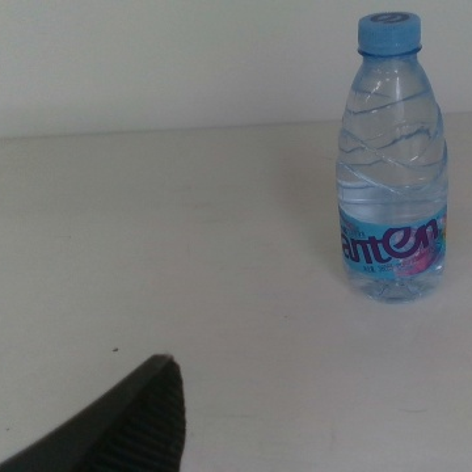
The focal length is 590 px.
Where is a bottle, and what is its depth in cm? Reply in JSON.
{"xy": [392, 146], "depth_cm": 30.8}
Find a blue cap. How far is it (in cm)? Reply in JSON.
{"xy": [390, 30], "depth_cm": 28.2}
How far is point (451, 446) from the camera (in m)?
0.28
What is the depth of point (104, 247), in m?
0.45
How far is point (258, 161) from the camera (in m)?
0.56
